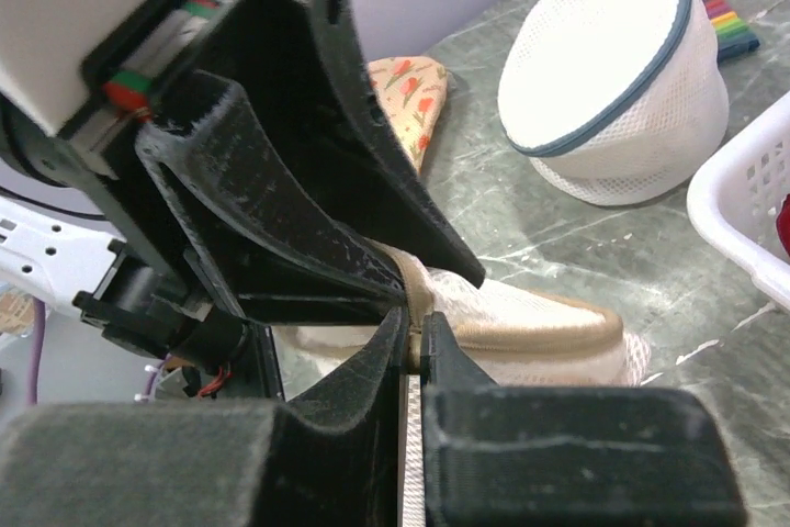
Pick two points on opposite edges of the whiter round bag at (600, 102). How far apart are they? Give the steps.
Physical span ≈ 16.9 cm
Opposite edges: (498, 102), (728, 102)
Span in pixels = 728 - 498 = 230 px
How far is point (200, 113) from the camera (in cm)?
9.3
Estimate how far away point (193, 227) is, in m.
0.11
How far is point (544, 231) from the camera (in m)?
0.41
